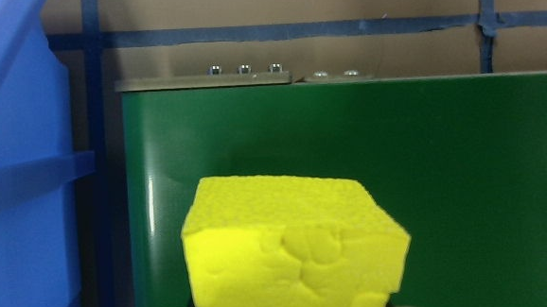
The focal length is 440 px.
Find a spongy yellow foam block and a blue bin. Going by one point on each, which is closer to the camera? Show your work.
Spongy yellow foam block: pixel (295, 258), depth ≈ 11.1 cm
Blue bin: pixel (11, 165), depth ≈ 17.3 cm
Comparison: 11.1 < 17.3
Closer: spongy yellow foam block
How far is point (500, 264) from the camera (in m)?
0.201
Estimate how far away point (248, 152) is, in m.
0.197
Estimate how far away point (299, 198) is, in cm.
12.8
